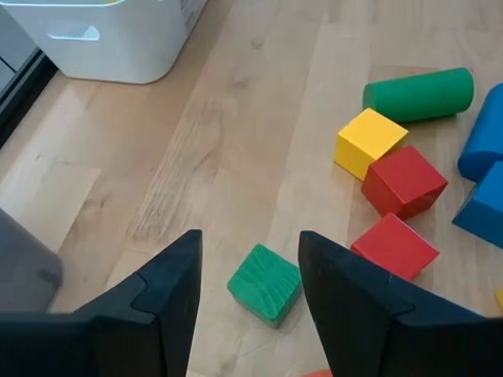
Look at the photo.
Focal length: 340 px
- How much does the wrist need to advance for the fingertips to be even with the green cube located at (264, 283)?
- 49 mm.
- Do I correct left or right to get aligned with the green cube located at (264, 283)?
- Right.
